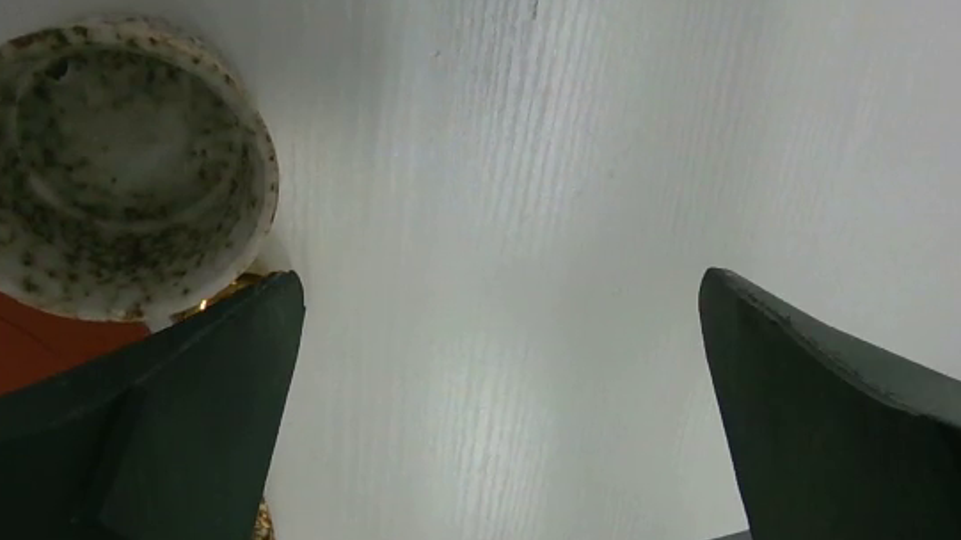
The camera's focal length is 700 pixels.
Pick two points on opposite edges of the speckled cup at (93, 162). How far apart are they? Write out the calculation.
Physical span ≈ 7.0 cm
Endpoints: (29, 33), (169, 313)
Span in pixels = sqrt((169 - 29)^2 + (313 - 33)^2) = 313 px
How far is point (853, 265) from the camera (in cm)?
30.9
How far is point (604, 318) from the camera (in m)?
0.273
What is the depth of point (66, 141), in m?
0.178
